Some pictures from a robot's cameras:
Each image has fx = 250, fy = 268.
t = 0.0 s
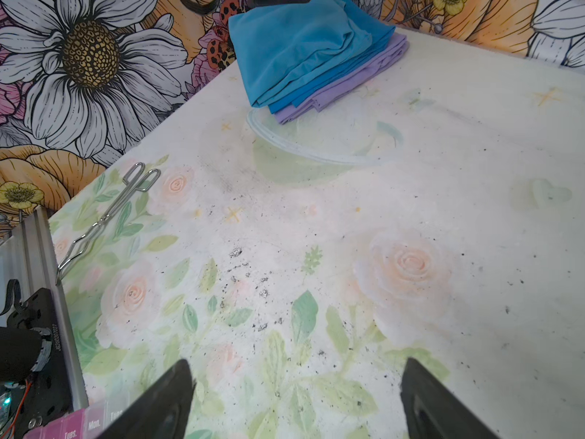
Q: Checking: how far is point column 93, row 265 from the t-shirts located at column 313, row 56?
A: roughly 18.1 inches
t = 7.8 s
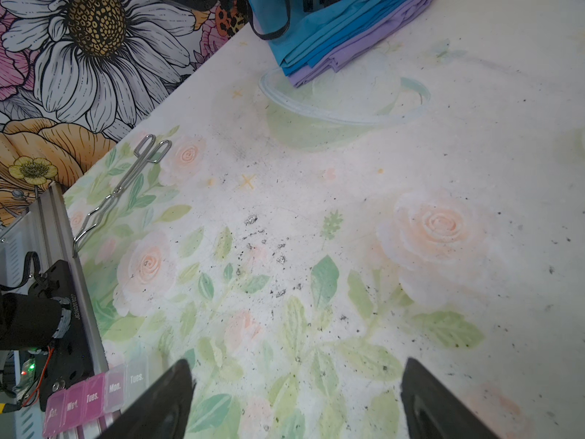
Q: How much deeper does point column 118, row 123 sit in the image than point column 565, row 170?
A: roughly 12.1 inches
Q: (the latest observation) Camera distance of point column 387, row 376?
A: roughly 8.0 inches
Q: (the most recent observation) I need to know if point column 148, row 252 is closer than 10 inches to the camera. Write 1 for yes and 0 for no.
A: 0
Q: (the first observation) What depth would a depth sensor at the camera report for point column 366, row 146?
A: roughly 13.8 inches
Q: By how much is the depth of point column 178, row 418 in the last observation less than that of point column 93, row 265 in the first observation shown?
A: 12.5 inches
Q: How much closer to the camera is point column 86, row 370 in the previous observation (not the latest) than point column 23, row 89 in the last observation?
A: 4.6 inches
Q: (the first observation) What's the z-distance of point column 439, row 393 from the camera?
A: roughly 2.7 inches
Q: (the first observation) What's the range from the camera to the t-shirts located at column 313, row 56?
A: roughly 15.0 inches
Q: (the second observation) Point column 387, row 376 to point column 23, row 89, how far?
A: roughly 26.3 inches
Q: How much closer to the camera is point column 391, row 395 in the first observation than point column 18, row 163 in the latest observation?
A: 10.2 inches
